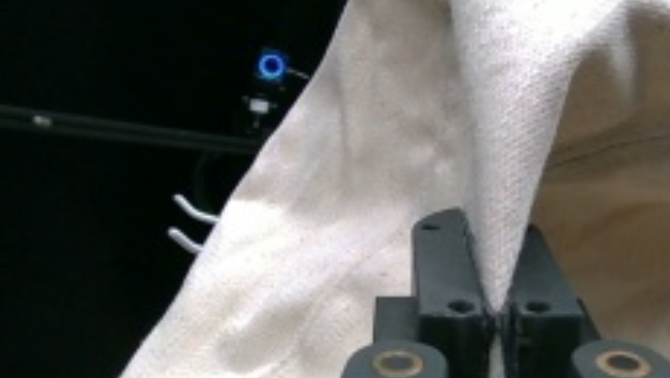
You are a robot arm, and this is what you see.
est. distance point (65, 332) to point (10, 100) (centimeters): 54
point (65, 332) depth estimate (centimeters): 148
point (423, 242) range from camera (centimeters): 10
farther item, point (662, 298) vs point (10, 100): point (10, 100)
point (109, 184) depth (from camera) (centimeters): 144
measured distance point (109, 184) to point (423, 242) (centimeters): 142
Distance (point (147, 109), point (94, 146)) (centimeters): 13
